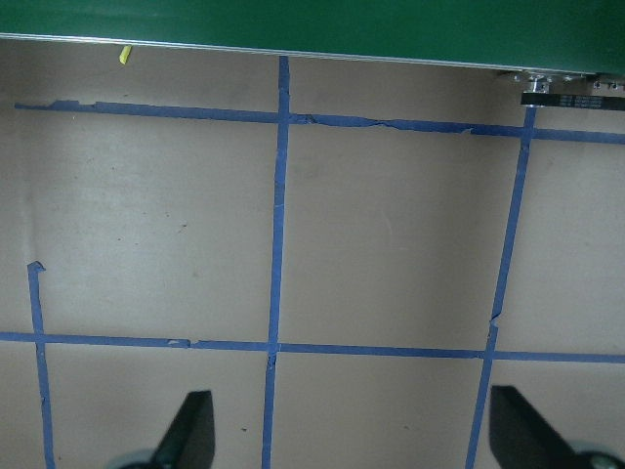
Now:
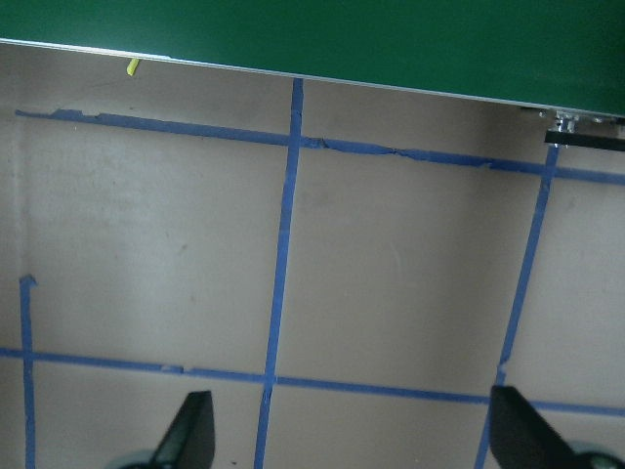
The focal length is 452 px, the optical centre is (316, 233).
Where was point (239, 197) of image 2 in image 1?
[234, 175]
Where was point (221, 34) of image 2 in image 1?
[207, 16]
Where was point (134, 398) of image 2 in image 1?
[145, 374]
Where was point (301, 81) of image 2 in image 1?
[286, 59]
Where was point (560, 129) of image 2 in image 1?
[534, 90]
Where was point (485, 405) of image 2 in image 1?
[480, 360]
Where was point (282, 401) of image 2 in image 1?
[286, 366]
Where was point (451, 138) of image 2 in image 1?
[432, 106]
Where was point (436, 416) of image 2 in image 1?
[433, 374]
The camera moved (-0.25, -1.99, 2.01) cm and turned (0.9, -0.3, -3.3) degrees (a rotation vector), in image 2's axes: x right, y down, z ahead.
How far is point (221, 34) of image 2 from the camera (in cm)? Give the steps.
Same point in image 1: (207, 16)
Lens distortion: small
With the camera's turn undone = (207, 16) rotated by (-0.9, 0.3, 3.3) degrees = (223, 19)
Disparity in y = 19 - 34 = -15 px
Pixels from centre = 19 - 233 = -214 px
Depth = (focal length * move down - pixels from centre * move ahead) / disparity = (452 * (-1.99) - (-214) * 2.01) / (-15) = (-899.48 - (-430.14)) / (-15) = -469.34 / (-15) = 31.3 cm
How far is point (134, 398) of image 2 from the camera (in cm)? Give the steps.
Same point in image 1: (145, 374)
Lens distortion: small
With the camera's turn undone = (145, 374) rotated by (-0.9, 0.3, 3.3) degrees = (139, 371)
Disparity in y = 371 - 398 = -27 px
Pixels from centre = 371 - 233 = 138 px
Depth = (focal length * move down - pixels from centre * move ahead) / disparity = (452 * (-1.99) - 138 * 2.01) / (-27) = (-899.48 - 277.38) / (-27) = -1176.86 / (-27) = 43.6 cm
